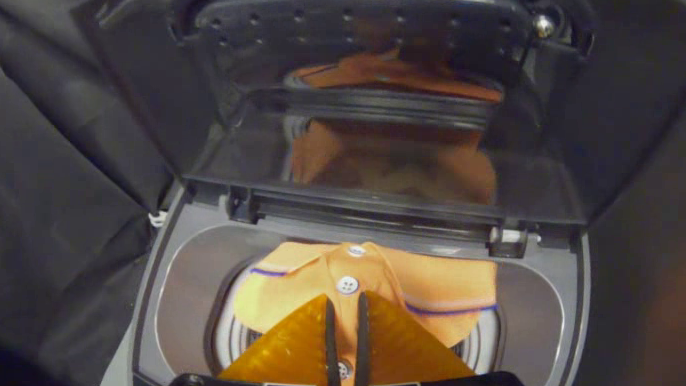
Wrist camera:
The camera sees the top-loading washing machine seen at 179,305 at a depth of 10 in.
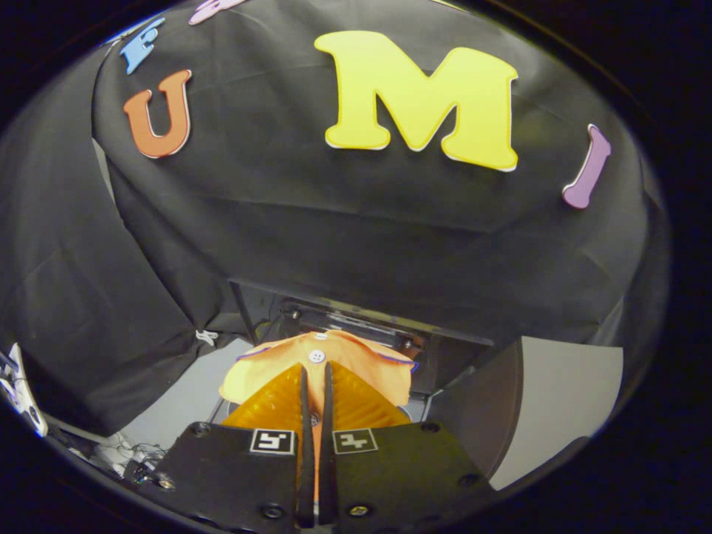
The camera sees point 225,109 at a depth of 14 in.
